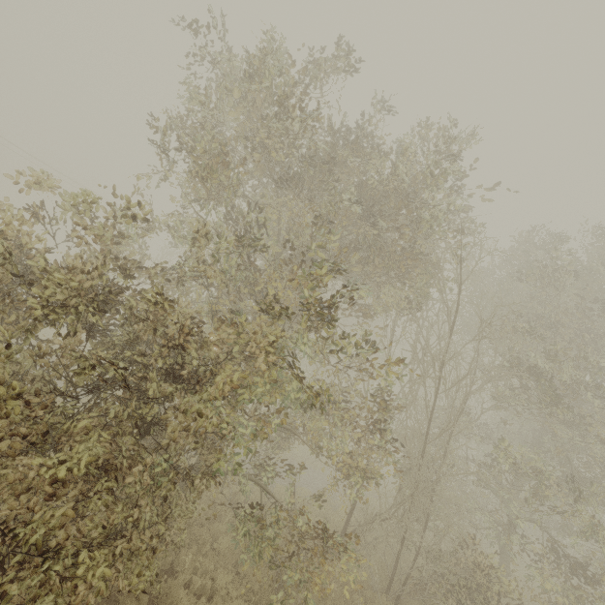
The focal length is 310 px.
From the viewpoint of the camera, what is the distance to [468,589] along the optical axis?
8.78 metres

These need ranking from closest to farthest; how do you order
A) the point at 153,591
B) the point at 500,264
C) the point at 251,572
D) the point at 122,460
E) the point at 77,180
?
1. the point at 122,460
2. the point at 153,591
3. the point at 251,572
4. the point at 500,264
5. the point at 77,180

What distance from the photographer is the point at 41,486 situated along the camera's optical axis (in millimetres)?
3728

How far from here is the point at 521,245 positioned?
15321 millimetres

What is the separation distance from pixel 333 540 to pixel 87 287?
6.81 m

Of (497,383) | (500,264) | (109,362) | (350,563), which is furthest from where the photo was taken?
(500,264)

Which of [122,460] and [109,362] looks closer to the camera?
[109,362]

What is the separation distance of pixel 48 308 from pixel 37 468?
1.76 metres

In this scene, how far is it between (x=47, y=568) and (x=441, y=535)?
31.7 feet

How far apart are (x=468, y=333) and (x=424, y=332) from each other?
19.9 metres

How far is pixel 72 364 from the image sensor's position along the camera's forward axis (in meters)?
4.34

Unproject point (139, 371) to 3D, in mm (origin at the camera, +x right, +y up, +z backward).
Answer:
(-2431, -1029, -4650)

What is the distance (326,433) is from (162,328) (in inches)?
262

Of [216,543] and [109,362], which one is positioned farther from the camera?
[216,543]

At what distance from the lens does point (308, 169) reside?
22.0ft

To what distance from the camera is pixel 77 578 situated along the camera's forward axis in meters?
3.80

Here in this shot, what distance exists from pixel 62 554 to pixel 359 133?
9945 mm

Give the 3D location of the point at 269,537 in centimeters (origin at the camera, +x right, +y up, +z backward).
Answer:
(-68, -491, -643)

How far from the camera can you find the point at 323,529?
6.26 metres

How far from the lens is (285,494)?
12.9 metres

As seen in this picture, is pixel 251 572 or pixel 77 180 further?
pixel 77 180

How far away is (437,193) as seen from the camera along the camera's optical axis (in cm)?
649

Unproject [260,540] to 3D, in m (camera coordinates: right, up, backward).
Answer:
(-0.86, -4.95, -6.40)
